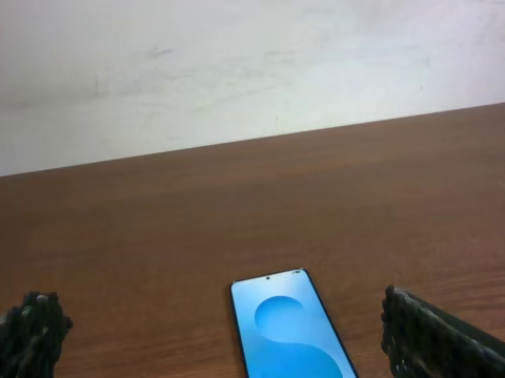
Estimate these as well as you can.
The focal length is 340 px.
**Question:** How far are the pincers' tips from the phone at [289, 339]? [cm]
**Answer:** 19.6

